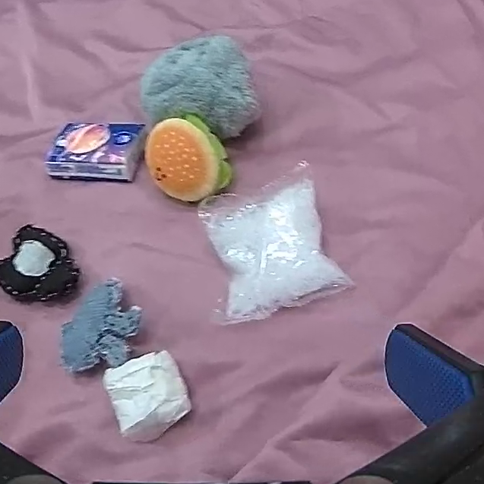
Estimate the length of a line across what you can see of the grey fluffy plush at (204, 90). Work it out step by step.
Actual size: about 7.9 cm
Opposite edges: (142, 105), (250, 79)
Size in pixels = sqrt((250 - 142)^2 + (105 - 79)^2) = 111 px
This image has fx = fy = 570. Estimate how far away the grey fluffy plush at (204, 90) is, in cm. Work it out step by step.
Distance = focal length * actual size / size in pixels = 570 * 7.9 / 111 = 40.6 cm
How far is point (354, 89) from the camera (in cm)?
41.2
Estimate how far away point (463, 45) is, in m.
0.408
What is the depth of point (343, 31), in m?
0.457
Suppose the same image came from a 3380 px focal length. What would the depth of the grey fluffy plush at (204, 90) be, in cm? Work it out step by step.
Distance = focal length * actual size / size in pixels = 3380 * 7.9 / 111 = 240.6 cm
